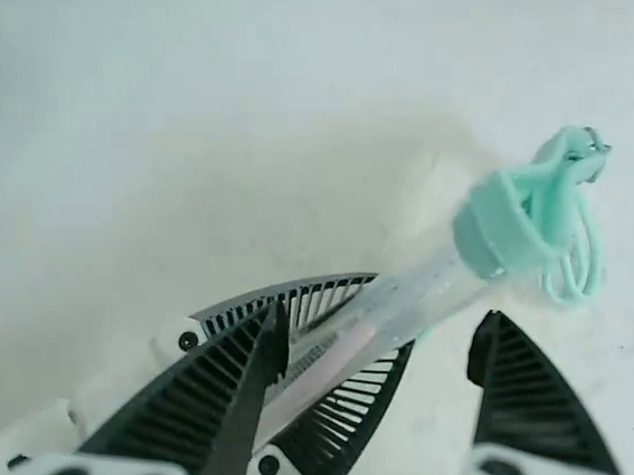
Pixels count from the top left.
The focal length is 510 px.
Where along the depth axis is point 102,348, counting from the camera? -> 14.7 inches
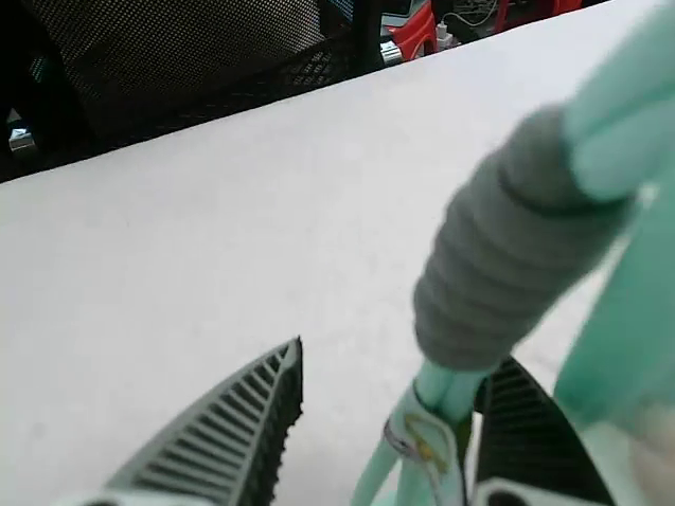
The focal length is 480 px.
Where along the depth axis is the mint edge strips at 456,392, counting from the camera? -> 3.9 inches
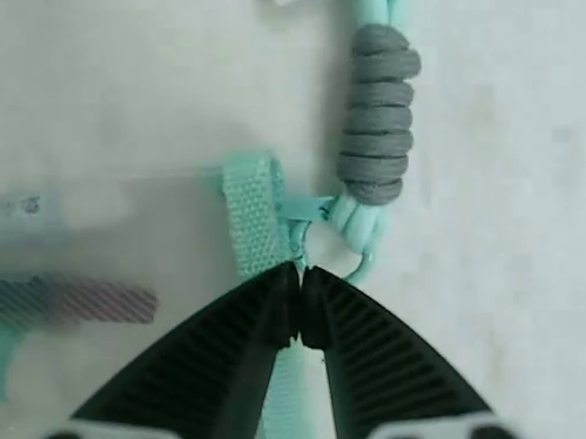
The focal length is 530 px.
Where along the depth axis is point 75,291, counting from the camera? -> 7.0 inches
